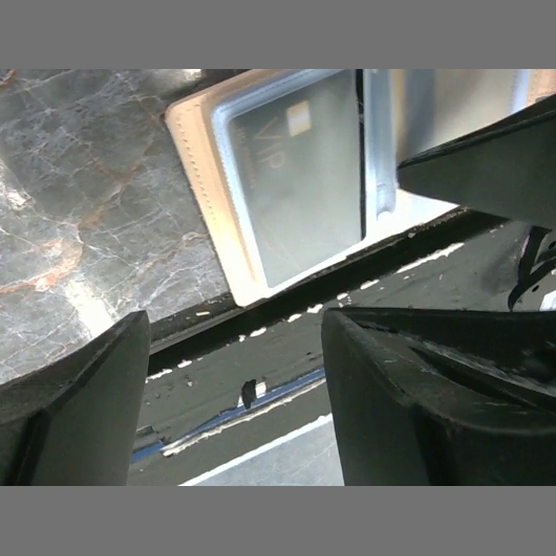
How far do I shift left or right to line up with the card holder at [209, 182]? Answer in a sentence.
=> The side offset from the fingertips to the card holder at [209, 182] works out to 10 millimeters left.
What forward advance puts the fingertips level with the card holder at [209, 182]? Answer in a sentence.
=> The axial distance from the jaws to the card holder at [209, 182] is 52 millimeters.
